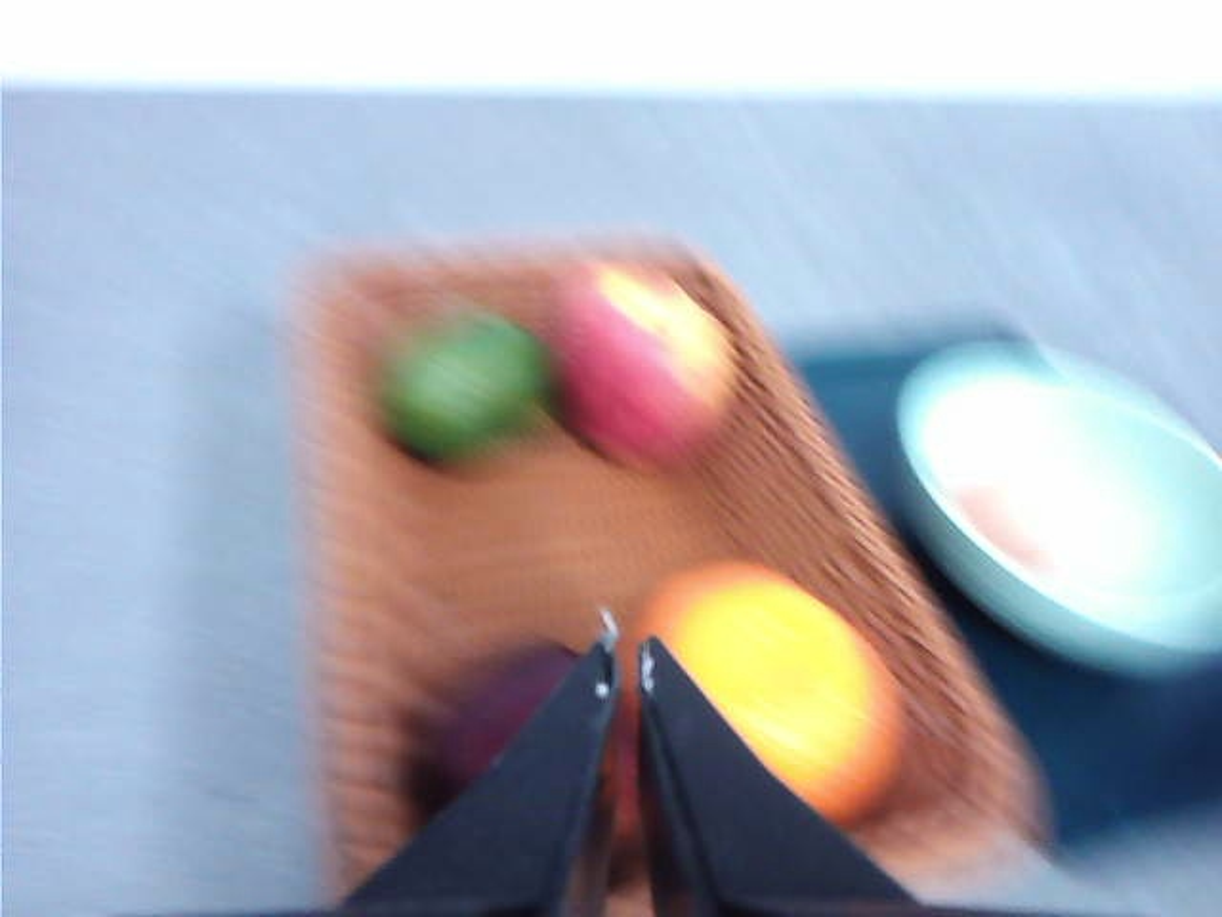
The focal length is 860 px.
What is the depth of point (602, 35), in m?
0.68
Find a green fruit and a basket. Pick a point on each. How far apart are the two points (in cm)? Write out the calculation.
Green fruit: at (463, 383), depth ≈ 34.8 cm
Basket: at (554, 518), depth ≈ 37.0 cm
Gap in the image plane ≈ 6.6 cm
Depth gap = 37.0 - 34.8 = 2.2 cm
Distance = √(gap in the image plane² + depth gap²) = √(6.6² + 2.2²) = 7.0 cm
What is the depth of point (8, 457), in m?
0.37
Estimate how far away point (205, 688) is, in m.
0.31
